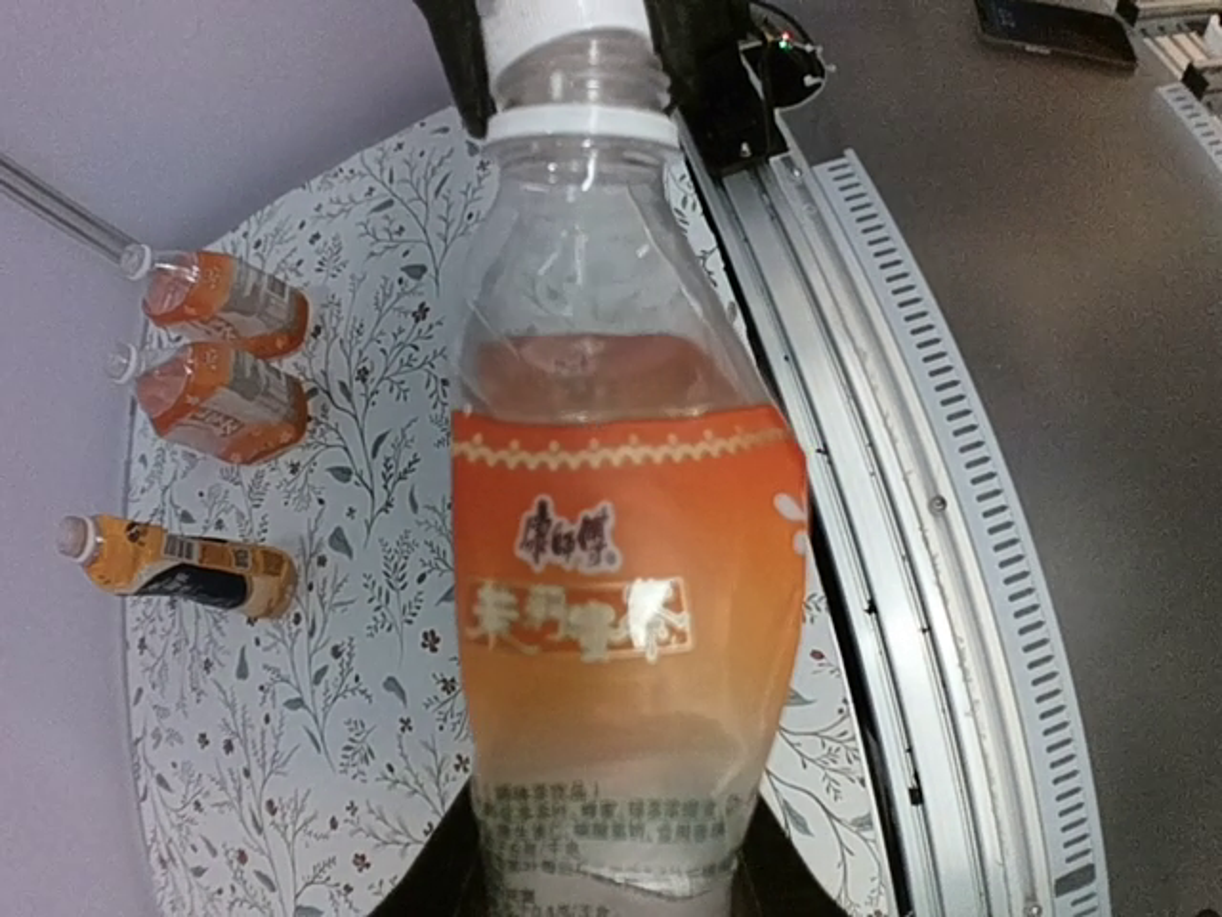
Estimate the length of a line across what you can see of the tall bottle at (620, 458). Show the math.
True size ≈ 3.6 cm
Edges: (453, 458), (800, 458)
Size in the image = 800 − 453 = 347 px
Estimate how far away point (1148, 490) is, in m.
0.324
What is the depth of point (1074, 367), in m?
0.363
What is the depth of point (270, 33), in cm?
53.8
